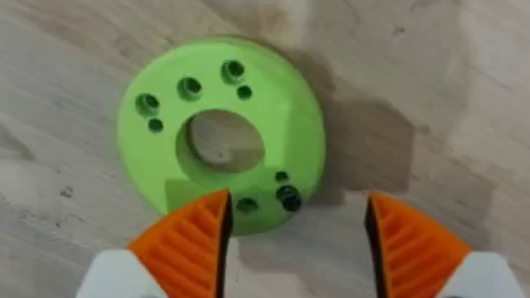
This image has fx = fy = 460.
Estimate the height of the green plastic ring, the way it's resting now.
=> roughly 2.1 cm
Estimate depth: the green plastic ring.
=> roughly 17.7 cm
